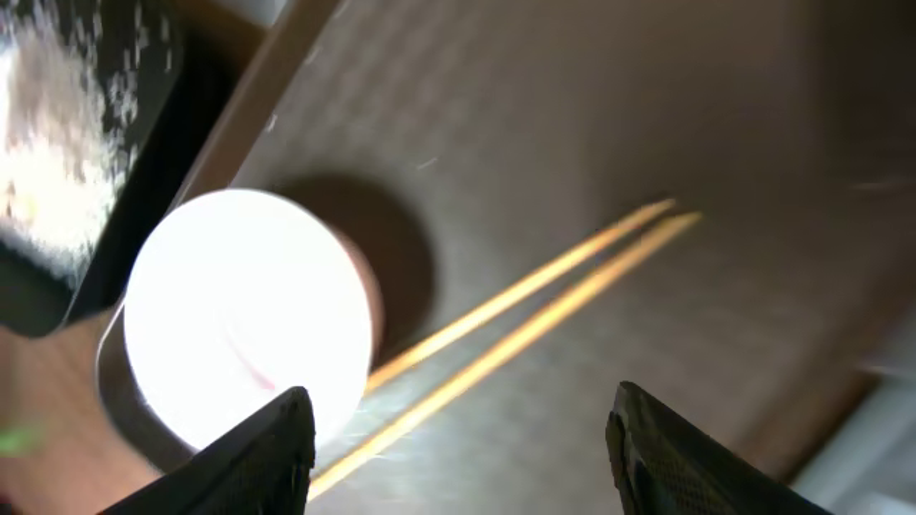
Am I closer to the brown tray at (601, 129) or to the white bowl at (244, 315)? Answer in JSON.
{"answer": "brown tray"}
Where does the chopsticks sit laterally compared with the fingertips, in m? Answer in JSON. Count left as positive.
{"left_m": -0.039}
Tell me the distance from the camera to the chopsticks. (Unit: m) Answer in JSON.
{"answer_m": 0.226}
